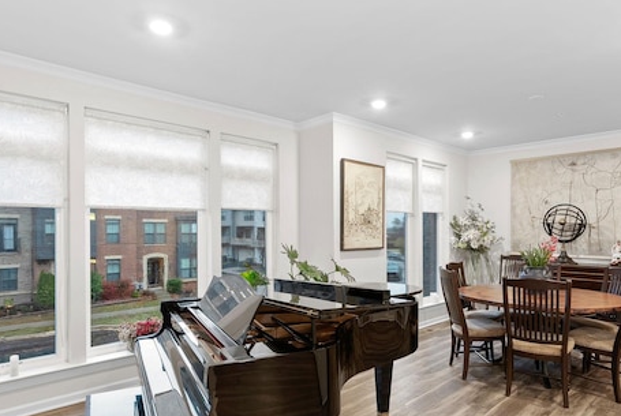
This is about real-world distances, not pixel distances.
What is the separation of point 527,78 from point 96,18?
3257 mm

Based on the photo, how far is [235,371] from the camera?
5.03ft

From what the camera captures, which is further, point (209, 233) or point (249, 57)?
point (209, 233)

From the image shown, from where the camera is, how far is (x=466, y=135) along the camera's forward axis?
5.76m

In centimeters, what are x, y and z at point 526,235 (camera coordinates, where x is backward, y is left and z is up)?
(-620, -312, -41)

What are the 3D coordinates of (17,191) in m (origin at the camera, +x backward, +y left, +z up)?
(-3.21, 2.17, 0.11)

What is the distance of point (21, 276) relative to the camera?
3306 mm

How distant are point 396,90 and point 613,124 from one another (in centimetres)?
307

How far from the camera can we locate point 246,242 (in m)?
4.71

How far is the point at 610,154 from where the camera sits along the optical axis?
5577 millimetres

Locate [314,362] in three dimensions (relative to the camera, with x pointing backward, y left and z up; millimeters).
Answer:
(-1715, -17, -633)

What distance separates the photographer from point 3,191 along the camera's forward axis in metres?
3.15

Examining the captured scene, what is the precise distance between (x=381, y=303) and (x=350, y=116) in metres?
2.80

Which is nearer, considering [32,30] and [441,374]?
[32,30]

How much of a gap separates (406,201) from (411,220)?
302mm

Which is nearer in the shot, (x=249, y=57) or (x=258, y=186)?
(x=249, y=57)

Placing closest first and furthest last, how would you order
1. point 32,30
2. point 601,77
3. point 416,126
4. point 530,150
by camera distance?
1. point 32,30
2. point 601,77
3. point 416,126
4. point 530,150

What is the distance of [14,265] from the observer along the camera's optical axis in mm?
3282

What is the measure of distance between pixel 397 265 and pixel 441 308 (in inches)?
43.0

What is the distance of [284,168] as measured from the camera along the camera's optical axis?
4990 mm

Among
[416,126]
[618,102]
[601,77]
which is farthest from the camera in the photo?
[416,126]

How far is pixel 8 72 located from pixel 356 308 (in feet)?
9.86

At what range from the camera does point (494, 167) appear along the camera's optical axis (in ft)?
21.7
